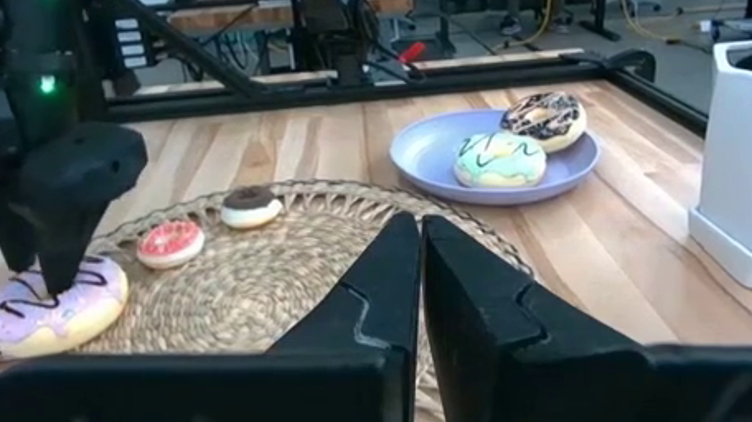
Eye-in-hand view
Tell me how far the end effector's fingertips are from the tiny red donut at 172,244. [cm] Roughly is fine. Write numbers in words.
Thirty-four centimetres
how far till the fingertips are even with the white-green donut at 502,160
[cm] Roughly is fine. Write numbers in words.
Thirty-four centimetres
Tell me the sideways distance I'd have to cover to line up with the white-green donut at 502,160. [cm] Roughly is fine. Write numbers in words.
Right by ten centimetres
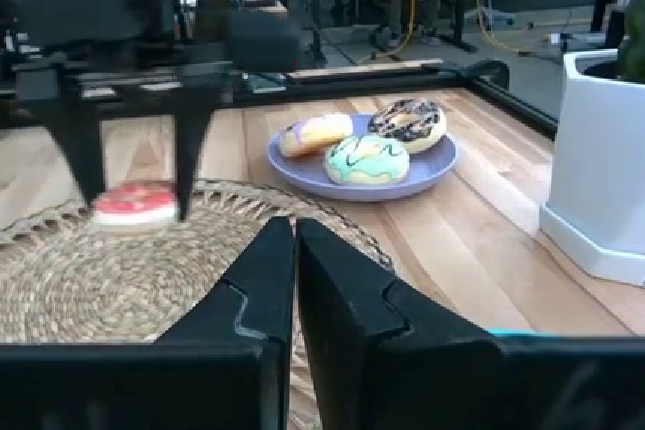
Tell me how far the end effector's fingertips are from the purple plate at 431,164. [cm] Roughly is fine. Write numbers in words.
Forty-three centimetres
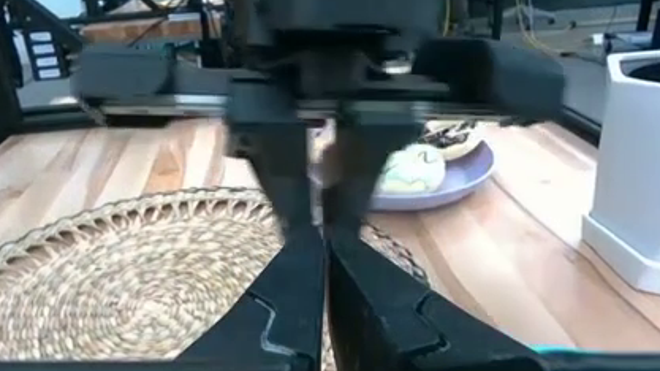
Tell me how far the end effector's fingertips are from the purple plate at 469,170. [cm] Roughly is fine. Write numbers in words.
Forty-two centimetres
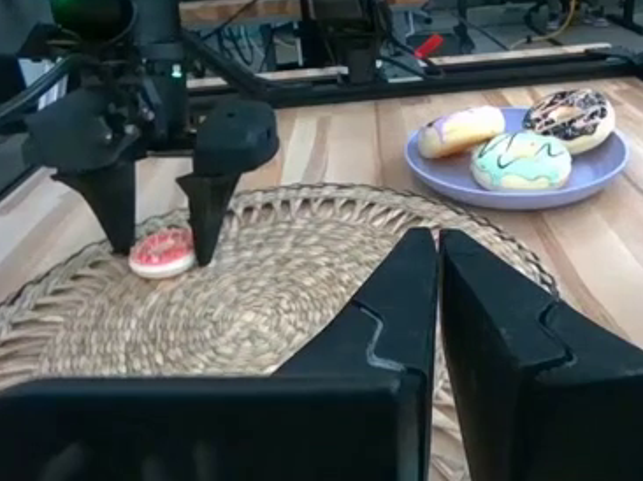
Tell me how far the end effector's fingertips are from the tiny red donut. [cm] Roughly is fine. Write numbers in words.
Thirty-four centimetres
